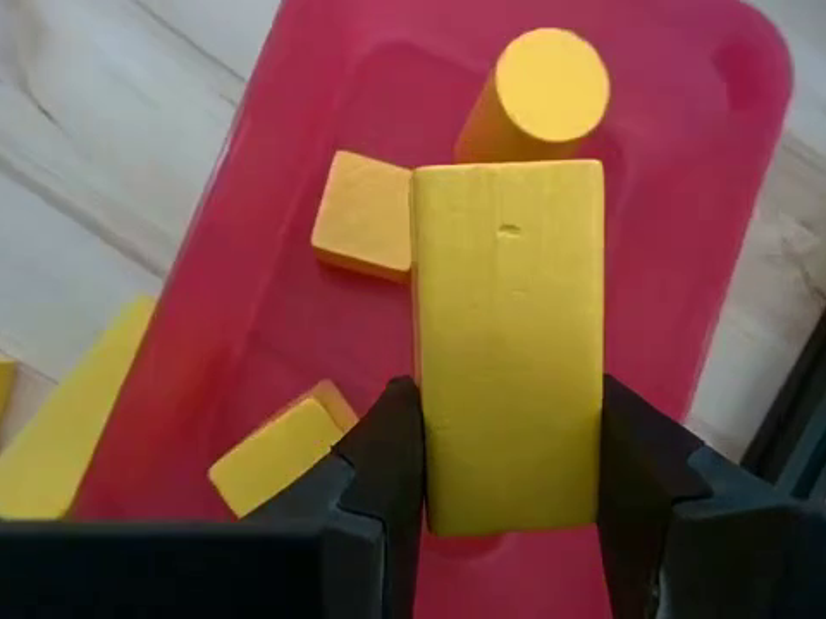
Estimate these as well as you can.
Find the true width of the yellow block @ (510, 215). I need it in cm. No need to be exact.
3 centimeters
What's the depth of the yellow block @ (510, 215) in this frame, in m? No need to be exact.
0.09 meters
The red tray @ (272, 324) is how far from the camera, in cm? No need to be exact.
19 centimeters
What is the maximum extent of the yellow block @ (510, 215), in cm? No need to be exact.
6 centimeters
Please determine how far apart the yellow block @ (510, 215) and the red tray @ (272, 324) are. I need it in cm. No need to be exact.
12 centimeters
